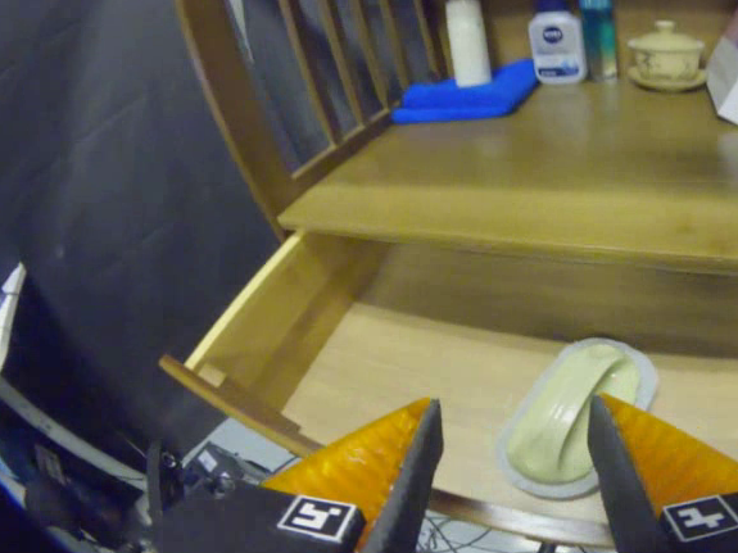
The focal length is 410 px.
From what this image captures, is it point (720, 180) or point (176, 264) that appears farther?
point (176, 264)

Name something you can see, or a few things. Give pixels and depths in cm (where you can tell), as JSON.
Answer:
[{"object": "bottles", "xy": [558, 44], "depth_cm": 33.7}, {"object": "cabinet", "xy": [641, 182], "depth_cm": 19.7}, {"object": "soap dish", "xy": [570, 413]}, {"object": "blue cloth", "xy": [461, 99], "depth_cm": 36.6}]

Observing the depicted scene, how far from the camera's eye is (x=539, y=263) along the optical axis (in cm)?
33.6

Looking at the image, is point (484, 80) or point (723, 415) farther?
point (484, 80)

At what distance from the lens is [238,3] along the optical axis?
0.841 m

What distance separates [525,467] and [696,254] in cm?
16.8

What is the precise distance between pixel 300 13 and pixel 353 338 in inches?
12.74

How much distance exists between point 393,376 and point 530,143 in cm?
23.3

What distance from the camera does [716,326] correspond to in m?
0.213

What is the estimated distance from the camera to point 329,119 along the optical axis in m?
0.355

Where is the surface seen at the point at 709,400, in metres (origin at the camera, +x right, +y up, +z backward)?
(0.197, -0.099, -0.180)

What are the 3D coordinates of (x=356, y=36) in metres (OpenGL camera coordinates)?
(-0.037, 0.277, -0.363)

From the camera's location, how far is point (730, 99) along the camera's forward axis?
7.52 inches

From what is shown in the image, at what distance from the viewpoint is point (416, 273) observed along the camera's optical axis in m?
0.388

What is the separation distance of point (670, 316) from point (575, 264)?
100mm

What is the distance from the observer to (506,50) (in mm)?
415

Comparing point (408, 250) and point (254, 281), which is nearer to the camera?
point (254, 281)

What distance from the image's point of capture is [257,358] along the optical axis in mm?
308
